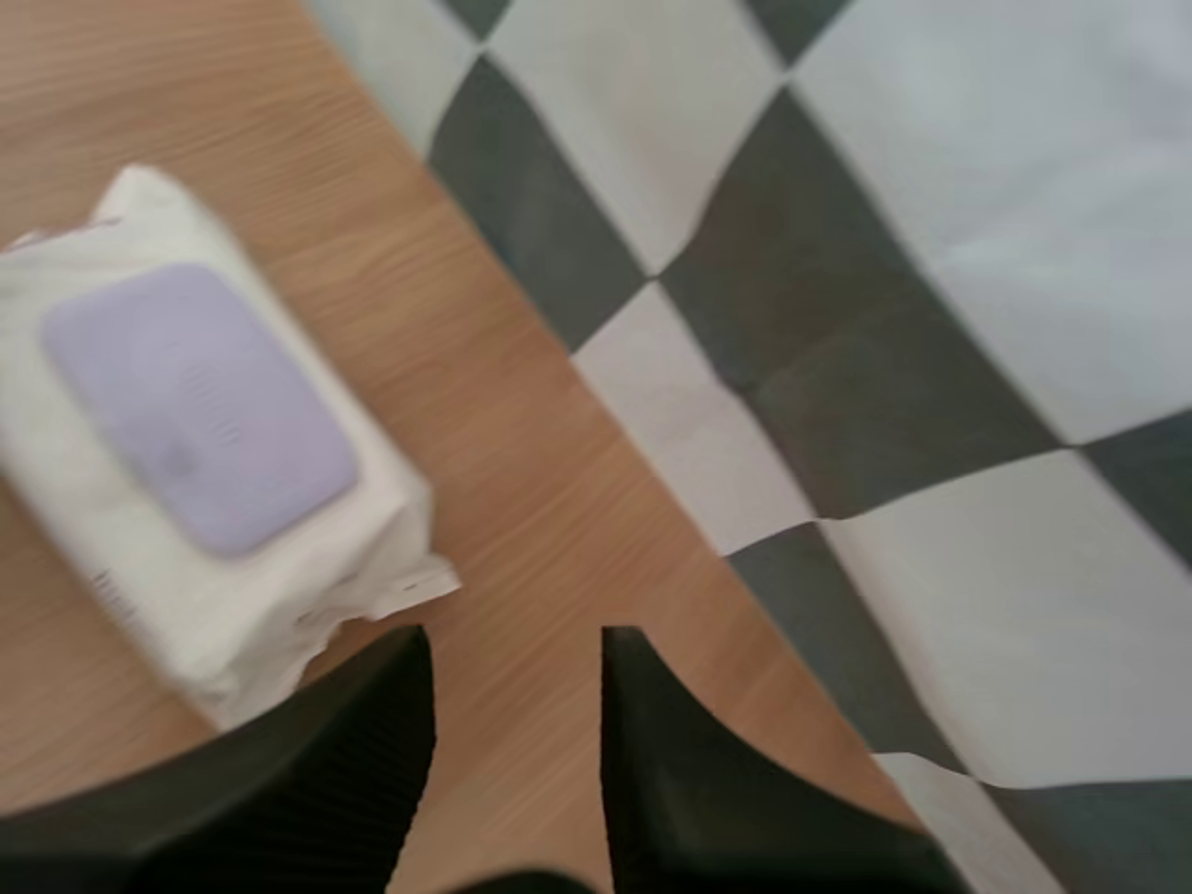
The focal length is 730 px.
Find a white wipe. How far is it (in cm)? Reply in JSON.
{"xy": [230, 632], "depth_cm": 25.4}
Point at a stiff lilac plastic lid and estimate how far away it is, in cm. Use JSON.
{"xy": [172, 364], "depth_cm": 26.5}
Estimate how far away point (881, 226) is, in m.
0.25
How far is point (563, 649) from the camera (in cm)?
38.0
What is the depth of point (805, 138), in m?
0.25
